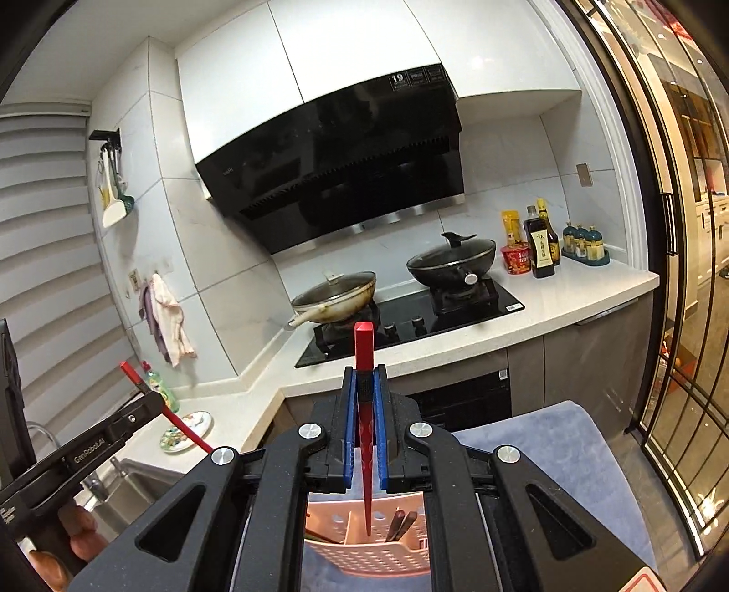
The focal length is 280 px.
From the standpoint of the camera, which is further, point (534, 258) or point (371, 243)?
point (371, 243)

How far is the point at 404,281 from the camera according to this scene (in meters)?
1.280

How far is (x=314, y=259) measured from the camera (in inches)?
50.76

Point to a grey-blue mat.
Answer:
(547, 433)

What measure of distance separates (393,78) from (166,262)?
36.00 inches

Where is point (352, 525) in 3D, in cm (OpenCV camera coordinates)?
(-1.8, 28.3, 28.4)

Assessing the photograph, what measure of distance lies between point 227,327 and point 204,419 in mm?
317

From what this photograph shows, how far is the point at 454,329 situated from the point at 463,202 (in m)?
0.602

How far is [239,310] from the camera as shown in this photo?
952 mm

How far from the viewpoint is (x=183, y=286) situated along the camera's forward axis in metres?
0.758

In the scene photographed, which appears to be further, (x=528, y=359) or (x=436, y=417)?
(x=436, y=417)

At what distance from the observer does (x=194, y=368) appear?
2.823 feet

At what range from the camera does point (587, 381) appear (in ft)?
2.353

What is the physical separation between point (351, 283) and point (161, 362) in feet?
2.687

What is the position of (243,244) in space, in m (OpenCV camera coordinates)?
(-0.511, -0.257, 1.076)

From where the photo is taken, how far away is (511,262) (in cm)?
103.1

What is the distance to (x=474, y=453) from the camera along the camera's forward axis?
0.238 feet

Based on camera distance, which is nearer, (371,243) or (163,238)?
(163,238)
